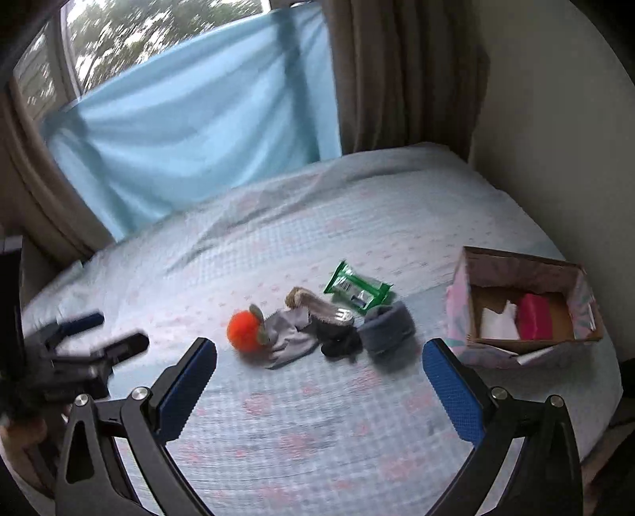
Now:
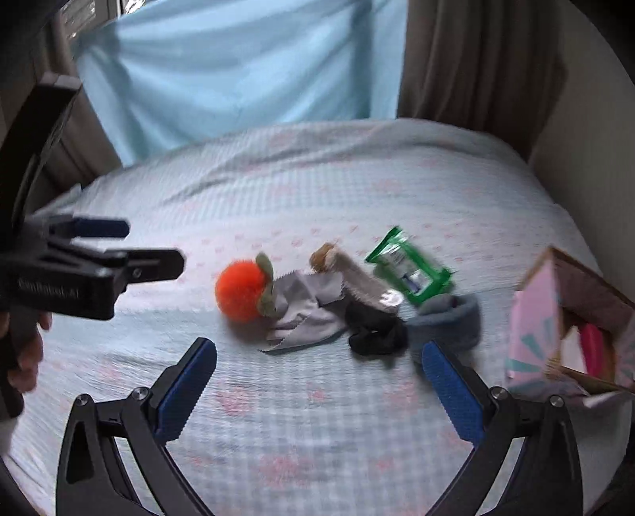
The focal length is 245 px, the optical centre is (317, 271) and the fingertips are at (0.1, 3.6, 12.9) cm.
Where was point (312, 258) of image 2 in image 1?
[286, 300]
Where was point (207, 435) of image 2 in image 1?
[242, 432]
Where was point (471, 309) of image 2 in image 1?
[395, 312]
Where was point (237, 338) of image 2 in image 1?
[249, 363]
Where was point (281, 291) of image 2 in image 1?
[271, 326]
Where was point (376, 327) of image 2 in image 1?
[337, 337]
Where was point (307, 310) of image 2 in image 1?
[290, 335]
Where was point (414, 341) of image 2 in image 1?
[364, 341]
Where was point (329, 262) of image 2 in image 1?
[297, 301]
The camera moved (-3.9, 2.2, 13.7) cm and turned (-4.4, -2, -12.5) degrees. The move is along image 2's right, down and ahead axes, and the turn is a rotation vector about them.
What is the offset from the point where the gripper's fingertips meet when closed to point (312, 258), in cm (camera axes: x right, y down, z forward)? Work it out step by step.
Match in image 1: (286, 300)
Lens distortion: small
Corrected for the turn = (286, 300) rotated by (4.4, 2, 12.5) degrees = (291, 275)
Disparity in x = 291 - 312 = -21 px
Pixels from centre = 291 - 317 = -26 px
Depth = (focal length · move right - pixels from centre · move ahead) / disparity = (245 · (-3.9) - (-26) · 13.7) / (-21) = (-955.5 - (-356.2)) / (-21) = -599.3 / (-21) = 28.5 cm
Right of the camera = (x - centre x) · depth / focal length = (312 - 317) · 28.5 / 245 = -0.6 cm
Down from the camera = (y - centre y) · depth / focal length = (258 - 271) · 28.5 / 245 = -1.5 cm
From the fingertips = (right, down, depth) - fingertips = (-0.6, -1.5, 28.5) - (0.1, 3.6, 12.9) = (-0.7, -5.1, 15.6) cm
Between the fingers? no
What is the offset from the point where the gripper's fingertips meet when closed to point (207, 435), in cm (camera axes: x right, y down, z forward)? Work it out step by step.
Match in image 1: (242, 432)
Lens distortion: large, but it has little effect on this depth
Corrected for the turn = (242, 432) rotated by (4.4, 2, 12.5) degrees = (225, 387)
Disparity in y = 387 - 435 = -48 px
Pixels from centre = 387 - 271 = 116 px
Depth = (focal length · move down - pixels from centre · move ahead) / disparity = (245 · 2.2 - 116 · 13.7) / (-48) = (539 - 1589.2) / (-48) = -1050.2 / (-48) = 21.9 cm
Right of the camera ≈ -13.0 cm
Down from the camera ≈ 19.4 cm
From the fingertips = (right, down, depth) - fingertips = (-13.0, 19.4, 21.9) - (0.1, 3.6, 12.9) = (-13.1, 15.8, 9.0) cm
Between the fingers? no
